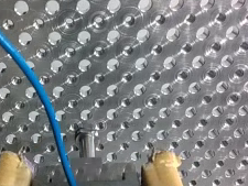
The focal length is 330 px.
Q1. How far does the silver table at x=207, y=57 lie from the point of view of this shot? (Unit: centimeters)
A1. 24.4 centimeters.

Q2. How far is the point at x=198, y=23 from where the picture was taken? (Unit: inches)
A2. 9.2 inches.

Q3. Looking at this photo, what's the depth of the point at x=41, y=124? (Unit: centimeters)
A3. 25.0 centimeters.

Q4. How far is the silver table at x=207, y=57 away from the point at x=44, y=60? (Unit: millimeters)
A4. 114 millimeters.

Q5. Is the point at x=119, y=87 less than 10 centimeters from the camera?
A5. No.

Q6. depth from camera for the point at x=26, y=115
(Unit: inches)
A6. 9.6 inches.

